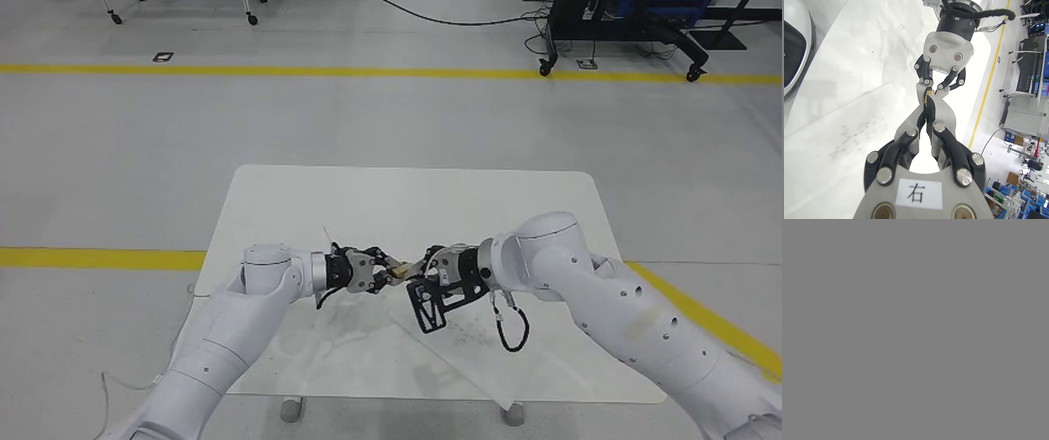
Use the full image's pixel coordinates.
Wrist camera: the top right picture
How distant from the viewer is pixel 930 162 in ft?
1.424

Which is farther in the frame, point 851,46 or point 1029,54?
point 1029,54

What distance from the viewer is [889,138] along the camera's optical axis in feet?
1.064

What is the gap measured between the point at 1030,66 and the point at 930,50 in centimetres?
342.6

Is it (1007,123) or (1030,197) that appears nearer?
(1007,123)

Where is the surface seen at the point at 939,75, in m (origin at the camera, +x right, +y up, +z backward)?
(0.089, 0.126, -0.385)

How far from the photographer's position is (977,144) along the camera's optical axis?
2157mm

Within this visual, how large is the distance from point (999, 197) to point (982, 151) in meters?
1.485

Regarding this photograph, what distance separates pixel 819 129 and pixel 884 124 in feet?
0.488

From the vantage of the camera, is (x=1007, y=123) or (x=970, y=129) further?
(x=1007, y=123)

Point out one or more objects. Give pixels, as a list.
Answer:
- small brass lock [930,92]

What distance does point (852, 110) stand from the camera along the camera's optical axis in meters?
0.263

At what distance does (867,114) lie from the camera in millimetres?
281

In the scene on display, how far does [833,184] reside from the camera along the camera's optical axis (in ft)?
0.866

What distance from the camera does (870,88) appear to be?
10.85 inches

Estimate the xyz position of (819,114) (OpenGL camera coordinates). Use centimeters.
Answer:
(-21.6, -1.3, -23.4)

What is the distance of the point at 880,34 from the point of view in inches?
10.37

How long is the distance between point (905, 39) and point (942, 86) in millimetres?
224
